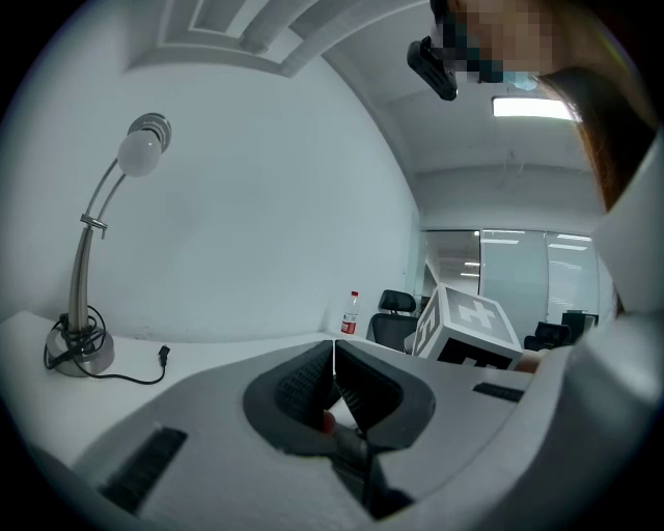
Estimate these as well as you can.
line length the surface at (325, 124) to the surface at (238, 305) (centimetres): 90.1
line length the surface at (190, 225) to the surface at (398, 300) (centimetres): 142.1
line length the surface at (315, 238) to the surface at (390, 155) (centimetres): 131.1
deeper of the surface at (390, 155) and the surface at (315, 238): surface at (390, 155)
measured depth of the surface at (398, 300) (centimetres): 129.3
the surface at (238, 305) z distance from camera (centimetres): 43.4
